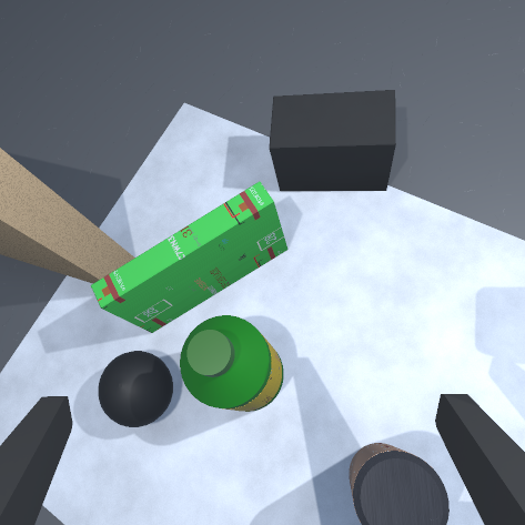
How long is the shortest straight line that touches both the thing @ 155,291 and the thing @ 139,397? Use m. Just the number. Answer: 0.02
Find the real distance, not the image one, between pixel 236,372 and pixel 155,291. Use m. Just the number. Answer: 0.11
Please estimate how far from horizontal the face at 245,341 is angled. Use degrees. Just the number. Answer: 53
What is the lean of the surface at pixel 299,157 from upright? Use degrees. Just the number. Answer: 0
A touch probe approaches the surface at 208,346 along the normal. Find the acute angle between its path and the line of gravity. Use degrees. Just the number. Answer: 0
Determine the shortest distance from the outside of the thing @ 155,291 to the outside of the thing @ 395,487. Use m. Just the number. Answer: 0.19
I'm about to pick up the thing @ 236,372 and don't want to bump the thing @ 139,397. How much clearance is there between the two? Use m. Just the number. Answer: 0.03
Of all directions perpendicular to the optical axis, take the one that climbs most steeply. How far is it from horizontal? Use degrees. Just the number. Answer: 20
